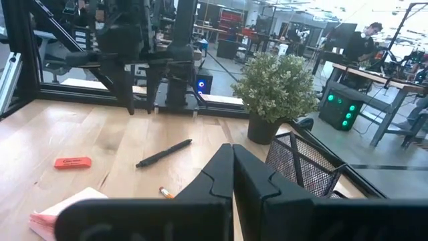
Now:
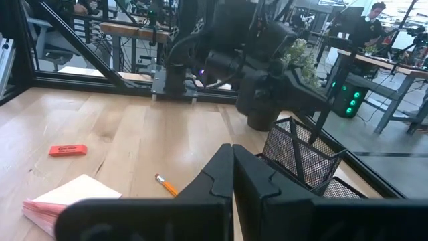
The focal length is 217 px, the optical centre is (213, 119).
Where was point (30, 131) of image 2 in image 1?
[34, 143]
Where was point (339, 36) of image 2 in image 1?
[333, 51]
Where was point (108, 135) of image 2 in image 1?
[111, 147]
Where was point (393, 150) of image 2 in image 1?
[389, 163]
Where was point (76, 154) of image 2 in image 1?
[81, 166]
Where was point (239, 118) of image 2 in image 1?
[239, 131]
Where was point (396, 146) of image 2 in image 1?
[392, 159]
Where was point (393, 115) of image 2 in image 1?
[388, 128]
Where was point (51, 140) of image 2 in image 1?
[55, 153]
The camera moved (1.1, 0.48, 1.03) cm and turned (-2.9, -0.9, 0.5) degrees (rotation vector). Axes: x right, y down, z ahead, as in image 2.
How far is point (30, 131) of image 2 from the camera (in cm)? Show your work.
Same point in image 1: (34, 143)
Lens distortion: small
Without the rotation = (34, 143) rotated by (2.9, 0.9, -0.5) degrees = (41, 133)
Shift in x = 41 - 30 = 11 px
Pixels from centre = 41 - 213 = -172 px
Depth = (focal length × move right - pixels from centre × move ahead) / shift = (217 × 1.1 - (-172) × 1.03) / 11 = (238.7 - (-177.16)) / 11 = 415.86 / 11 = 37.8 cm
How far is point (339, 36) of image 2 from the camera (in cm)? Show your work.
Same point in image 1: (333, 51)
Lens distortion: small
Without the rotation = (333, 51) rotated by (2.9, 0.9, -0.5) degrees = (339, 37)
Shift in y = 37 - 36 = 1 px, too small to triangulate
Estimated depth ≈ 353.1 cm
